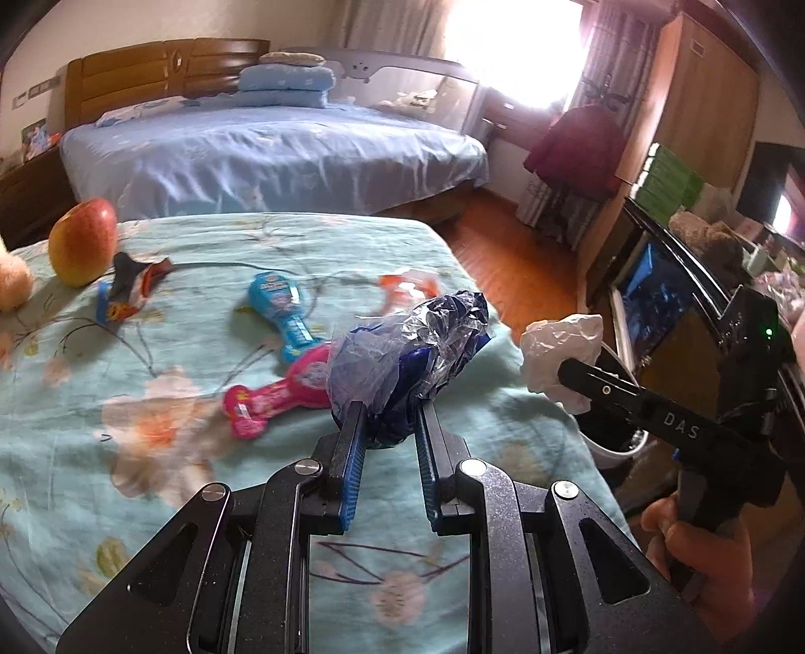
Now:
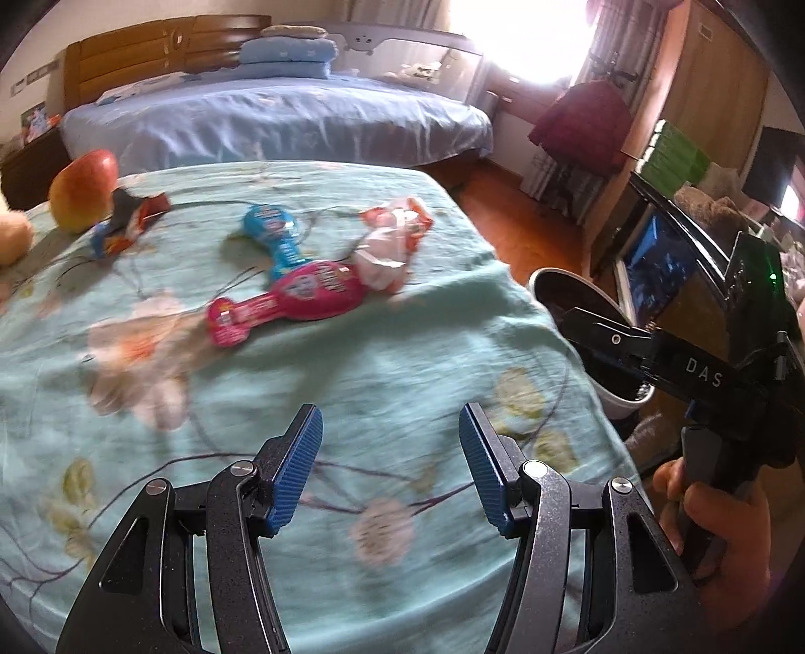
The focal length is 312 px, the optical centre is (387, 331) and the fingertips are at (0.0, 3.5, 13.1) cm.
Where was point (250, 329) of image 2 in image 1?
[268, 420]
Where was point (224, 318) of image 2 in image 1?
[242, 409]
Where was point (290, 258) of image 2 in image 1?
[299, 337]
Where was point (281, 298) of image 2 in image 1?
[295, 386]
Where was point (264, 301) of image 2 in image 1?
[279, 390]
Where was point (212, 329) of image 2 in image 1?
[230, 419]
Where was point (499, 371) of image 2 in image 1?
[500, 446]
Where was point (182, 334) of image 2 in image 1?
[201, 422]
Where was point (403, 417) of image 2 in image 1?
[414, 499]
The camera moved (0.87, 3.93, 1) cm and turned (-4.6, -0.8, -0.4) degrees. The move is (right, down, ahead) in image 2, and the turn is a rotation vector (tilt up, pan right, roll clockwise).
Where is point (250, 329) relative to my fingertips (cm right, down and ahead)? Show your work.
In image 1: (268, 420)
Lens distortion: too large to triangulate
Depth ≈ 16.8 cm
Right of the camera ≈ -7.9 cm
Down from the camera ≈ -0.1 cm
From the fingertips = (right, down, depth) - fingertips = (-7.9, -0.1, 16.8) - (0.0, 3.5, 13.1) = (-7.9, -3.6, 3.7) cm
Between the fingers? no
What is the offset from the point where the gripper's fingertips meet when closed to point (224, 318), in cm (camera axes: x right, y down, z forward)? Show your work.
In image 1: (242, 409)
Lens distortion: too large to triangulate
Depth ≈ 16.3 cm
Right of the camera ≈ -9.4 cm
Down from the camera ≈ -0.8 cm
From the fingertips = (right, down, depth) - fingertips = (-9.4, -0.8, 16.3) - (0.0, 3.5, 13.1) = (-9.4, -4.3, 3.2) cm
Between the fingers? no
